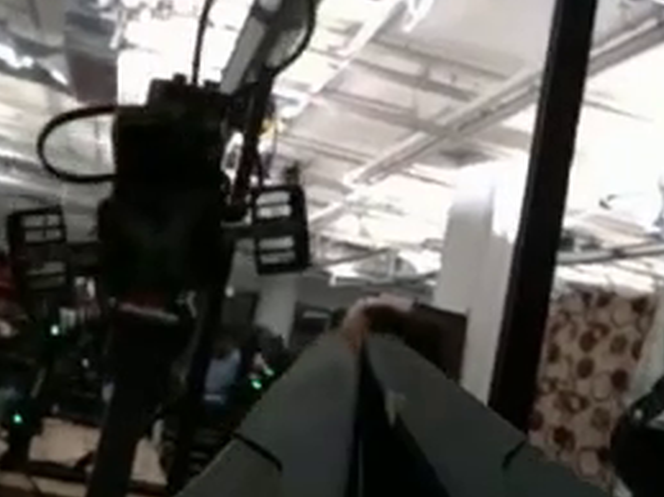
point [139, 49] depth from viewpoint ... 476 cm
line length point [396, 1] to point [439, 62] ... 99 cm
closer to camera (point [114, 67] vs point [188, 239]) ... Point [188, 239]
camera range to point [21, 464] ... 178 cm
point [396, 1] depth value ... 357 cm
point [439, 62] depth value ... 451 cm
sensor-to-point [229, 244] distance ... 52 cm
